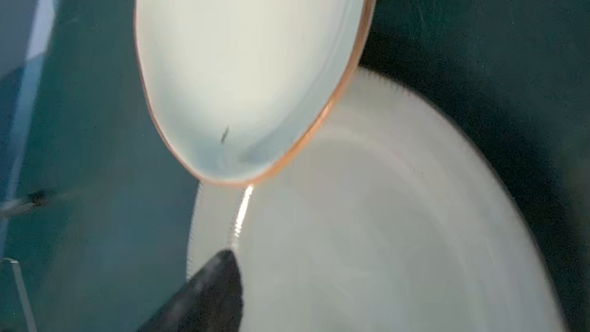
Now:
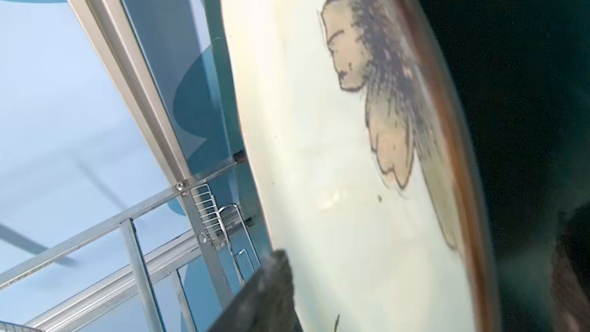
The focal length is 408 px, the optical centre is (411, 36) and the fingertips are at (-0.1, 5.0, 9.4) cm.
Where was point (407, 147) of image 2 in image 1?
out of view
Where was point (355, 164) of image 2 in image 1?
out of view
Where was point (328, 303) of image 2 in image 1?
[214, 125]
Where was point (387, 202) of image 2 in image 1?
out of view
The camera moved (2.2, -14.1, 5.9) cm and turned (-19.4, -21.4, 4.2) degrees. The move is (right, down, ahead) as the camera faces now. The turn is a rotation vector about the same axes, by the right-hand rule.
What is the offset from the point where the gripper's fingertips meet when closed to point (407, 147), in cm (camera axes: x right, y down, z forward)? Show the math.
Same point in image 1: out of view, so can't triangulate
Depth ≈ 10.5 cm
Right of the camera ≈ -0.1 cm
Down from the camera ≈ 2.7 cm
Offset = (right, down, depth) − fingertips = (-0.1, 2.7, 10.5) − (-0.1, 5.0, 9.4) = (0.0, -2.3, 1.1) cm
Would the fingertips close on that exact spot? no
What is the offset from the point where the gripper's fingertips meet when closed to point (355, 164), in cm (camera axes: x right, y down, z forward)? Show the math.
Same point in image 1: out of view, so can't triangulate
Depth ≈ 14.1 cm
Right of the camera ≈ -2.0 cm
Down from the camera ≈ 4.2 cm
Offset = (right, down, depth) − fingertips = (-2.0, 4.2, 14.1) − (-0.1, 5.0, 9.4) = (-1.9, -0.8, 4.7) cm
Would the fingertips close on that exact spot? no
